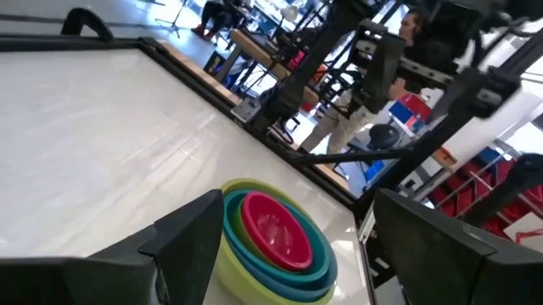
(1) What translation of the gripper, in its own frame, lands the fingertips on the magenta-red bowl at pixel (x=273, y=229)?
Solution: left by 0.4 inches, down by 6.1 inches and forward by 8.0 inches
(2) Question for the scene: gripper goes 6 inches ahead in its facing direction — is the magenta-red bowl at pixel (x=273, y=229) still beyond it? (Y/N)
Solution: Y
